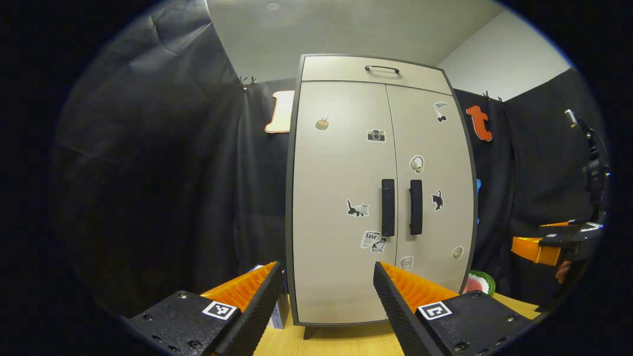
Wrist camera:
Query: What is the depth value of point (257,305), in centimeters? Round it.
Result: 8 cm.
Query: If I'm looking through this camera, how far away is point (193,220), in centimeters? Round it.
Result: 61 cm.
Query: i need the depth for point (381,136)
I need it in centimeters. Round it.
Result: 44 cm.
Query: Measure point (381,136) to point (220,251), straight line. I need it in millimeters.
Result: 824 mm.
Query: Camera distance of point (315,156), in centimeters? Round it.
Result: 44 cm.
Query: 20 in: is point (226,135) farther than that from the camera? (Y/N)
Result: Y.
